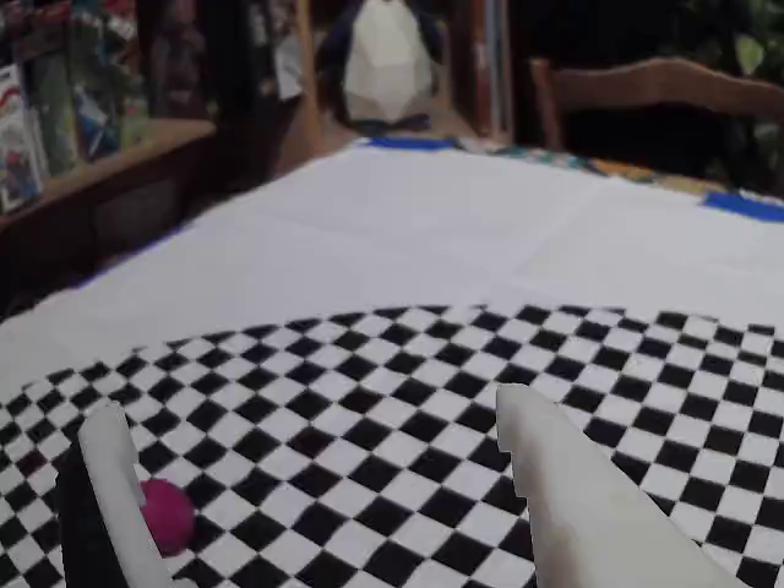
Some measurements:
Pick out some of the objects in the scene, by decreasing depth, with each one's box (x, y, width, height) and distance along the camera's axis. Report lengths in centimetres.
comic book: [450, 0, 42, 137], 131.3 cm
wooden shelf: [273, 102, 206, 74], 125.7 cm
penguin figurine: [316, 0, 126, 136], 122.6 cm
comic book: [268, 0, 35, 100], 110.6 cm
comic book: [245, 0, 33, 102], 108.3 cm
comic book: [138, 0, 80, 119], 99.0 cm
wooden shelf: [0, 119, 216, 115], 97.8 cm
comic book: [69, 0, 79, 160], 87.2 cm
wooden chair: [530, 58, 254, 93], 75.3 cm
comic book: [0, 65, 42, 148], 74.7 cm
comic book: [6, 0, 75, 176], 72.4 cm
magenta ball: [142, 479, 53, 77], 24.4 cm

